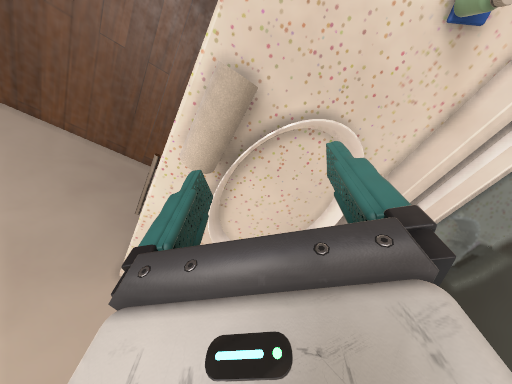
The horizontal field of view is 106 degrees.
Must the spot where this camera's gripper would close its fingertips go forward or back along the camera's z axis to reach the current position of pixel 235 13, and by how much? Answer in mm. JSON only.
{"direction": "forward", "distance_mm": 257}

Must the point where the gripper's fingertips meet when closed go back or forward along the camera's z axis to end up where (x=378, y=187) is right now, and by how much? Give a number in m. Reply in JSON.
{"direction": "back", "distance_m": 0.065}

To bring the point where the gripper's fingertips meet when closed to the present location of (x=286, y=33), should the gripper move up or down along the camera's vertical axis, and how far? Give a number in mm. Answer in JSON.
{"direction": "up", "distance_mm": 338}

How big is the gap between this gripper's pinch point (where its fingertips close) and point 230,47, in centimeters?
43.1

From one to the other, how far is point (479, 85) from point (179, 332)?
83.9cm

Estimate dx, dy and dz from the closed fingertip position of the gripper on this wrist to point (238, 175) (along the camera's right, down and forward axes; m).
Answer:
(-0.063, -0.038, 0.476)

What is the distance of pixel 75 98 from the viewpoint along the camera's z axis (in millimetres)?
1261

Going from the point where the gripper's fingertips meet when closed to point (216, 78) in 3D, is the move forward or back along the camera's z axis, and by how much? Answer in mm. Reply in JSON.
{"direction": "forward", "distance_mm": 249}

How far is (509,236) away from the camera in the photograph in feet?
1.395

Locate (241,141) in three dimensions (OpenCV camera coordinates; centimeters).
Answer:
(-4.2, -14.7, 56.6)

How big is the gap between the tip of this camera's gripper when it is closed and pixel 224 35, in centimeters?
43.7

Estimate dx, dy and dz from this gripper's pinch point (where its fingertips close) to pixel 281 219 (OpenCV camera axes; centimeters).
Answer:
(9.2, 12.1, 59.5)

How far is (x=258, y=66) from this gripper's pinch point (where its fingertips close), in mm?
423

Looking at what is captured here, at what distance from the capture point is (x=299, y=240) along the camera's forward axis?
0.209 ft

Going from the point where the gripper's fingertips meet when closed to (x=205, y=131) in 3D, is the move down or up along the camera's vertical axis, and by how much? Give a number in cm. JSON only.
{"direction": "up", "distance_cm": 12.1}

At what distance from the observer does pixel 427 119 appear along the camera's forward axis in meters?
0.563

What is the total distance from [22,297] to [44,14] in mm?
1396

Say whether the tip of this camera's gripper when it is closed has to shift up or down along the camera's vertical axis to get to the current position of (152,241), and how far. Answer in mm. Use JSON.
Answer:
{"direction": "down", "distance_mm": 40}

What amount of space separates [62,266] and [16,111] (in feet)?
4.000

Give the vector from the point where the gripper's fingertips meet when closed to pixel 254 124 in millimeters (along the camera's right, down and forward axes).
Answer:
(-11, -173, 388)
